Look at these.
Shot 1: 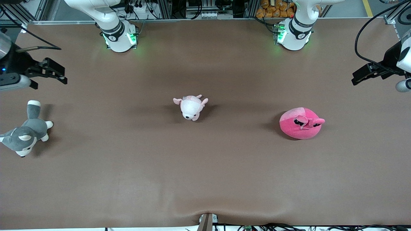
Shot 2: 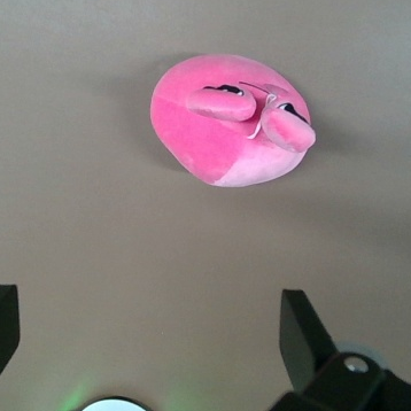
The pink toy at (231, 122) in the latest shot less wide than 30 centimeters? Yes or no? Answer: yes
